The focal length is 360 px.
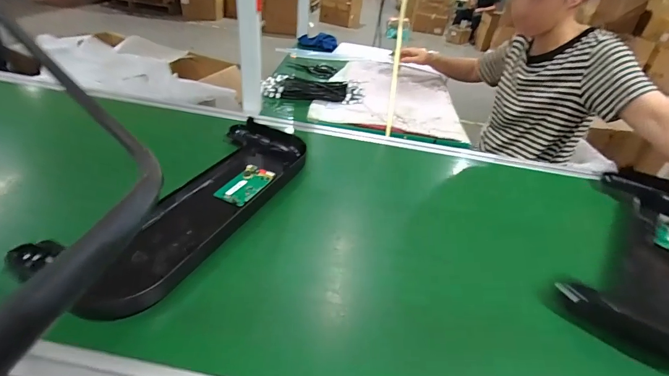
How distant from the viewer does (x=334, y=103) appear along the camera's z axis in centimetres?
101.6

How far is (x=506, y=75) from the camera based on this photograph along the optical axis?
111.9 cm

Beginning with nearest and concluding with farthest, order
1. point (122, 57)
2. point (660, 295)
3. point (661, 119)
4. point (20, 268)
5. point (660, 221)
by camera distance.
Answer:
1. point (20, 268)
2. point (660, 295)
3. point (660, 221)
4. point (661, 119)
5. point (122, 57)

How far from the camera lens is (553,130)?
38.93 inches

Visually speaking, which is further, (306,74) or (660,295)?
(306,74)

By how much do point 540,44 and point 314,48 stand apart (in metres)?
0.85

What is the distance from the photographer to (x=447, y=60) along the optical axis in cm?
127.2

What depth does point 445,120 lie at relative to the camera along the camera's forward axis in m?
0.98

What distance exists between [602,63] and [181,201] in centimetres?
101.4

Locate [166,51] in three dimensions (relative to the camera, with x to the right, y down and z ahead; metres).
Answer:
(-0.708, -0.575, 1.497)

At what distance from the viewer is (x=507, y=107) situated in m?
1.11

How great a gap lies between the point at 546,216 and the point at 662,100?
1.171 ft

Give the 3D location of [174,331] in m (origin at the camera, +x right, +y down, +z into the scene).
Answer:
(-0.201, 0.180, 0.446)

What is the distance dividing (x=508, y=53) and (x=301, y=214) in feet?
3.04

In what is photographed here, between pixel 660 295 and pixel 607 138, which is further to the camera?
pixel 607 138

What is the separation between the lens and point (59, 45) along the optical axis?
49.60 inches

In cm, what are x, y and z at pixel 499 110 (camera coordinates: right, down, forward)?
(52.7, -24.8, 113.6)

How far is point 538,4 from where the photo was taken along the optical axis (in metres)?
0.93

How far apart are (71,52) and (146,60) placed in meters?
0.25

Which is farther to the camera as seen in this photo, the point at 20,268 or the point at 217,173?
the point at 217,173

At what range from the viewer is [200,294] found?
1.580 feet

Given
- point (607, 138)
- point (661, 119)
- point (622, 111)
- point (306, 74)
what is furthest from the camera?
point (607, 138)

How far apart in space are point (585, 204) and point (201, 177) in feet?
2.62
